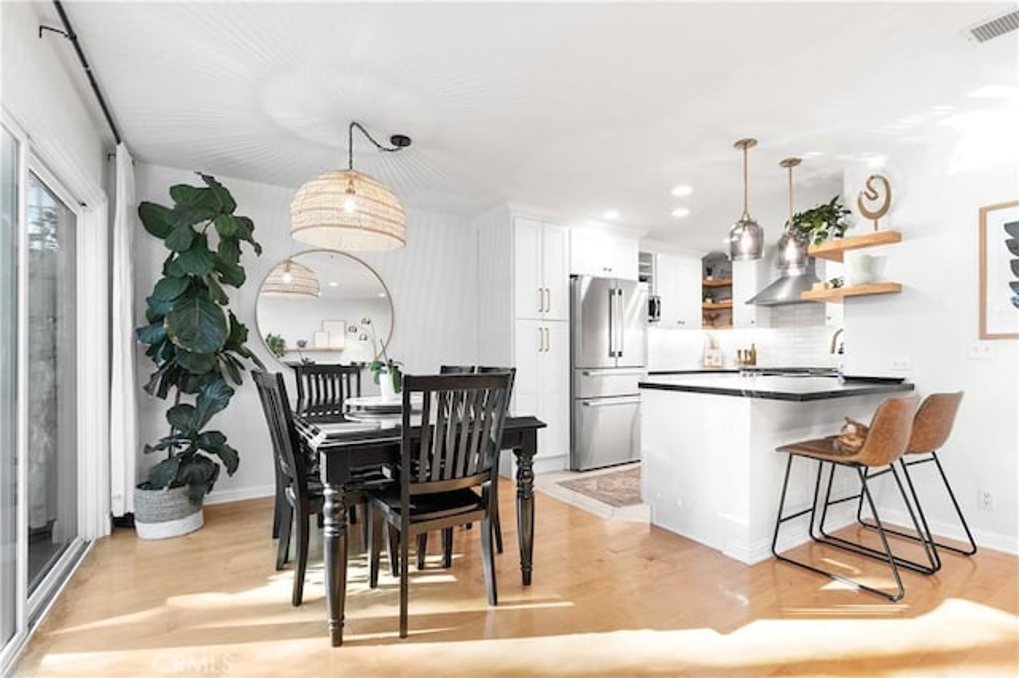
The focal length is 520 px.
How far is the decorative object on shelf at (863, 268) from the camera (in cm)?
325.4
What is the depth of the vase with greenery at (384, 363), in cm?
266.8
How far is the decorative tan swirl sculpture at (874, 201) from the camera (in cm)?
332.2
